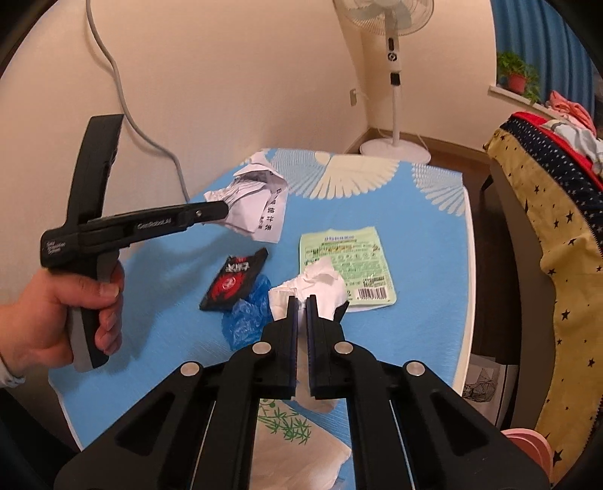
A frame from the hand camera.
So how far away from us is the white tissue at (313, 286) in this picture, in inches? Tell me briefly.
The white tissue at (313, 286) sits 5.7 in from the camera.
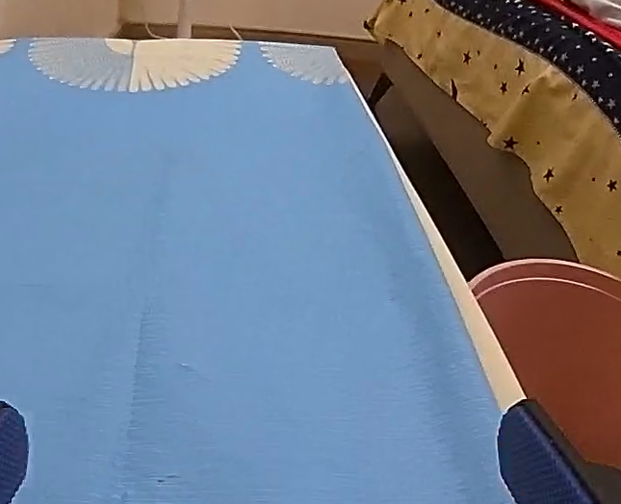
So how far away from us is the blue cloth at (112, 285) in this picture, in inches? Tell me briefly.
The blue cloth at (112, 285) sits 13.5 in from the camera.
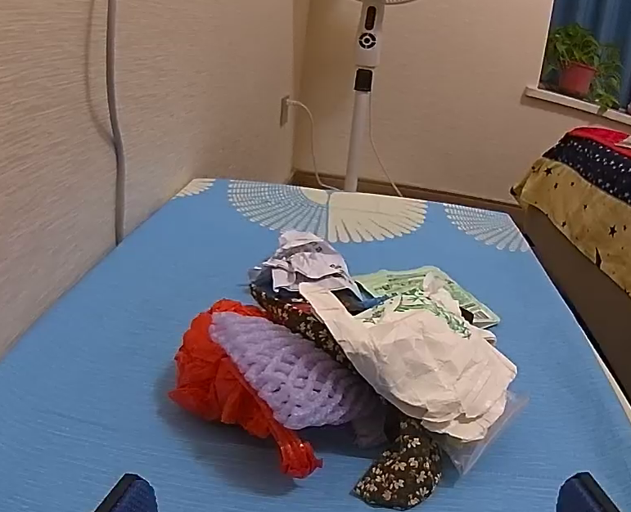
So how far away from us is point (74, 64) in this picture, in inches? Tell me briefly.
Point (74, 64) sits 14.4 in from the camera.
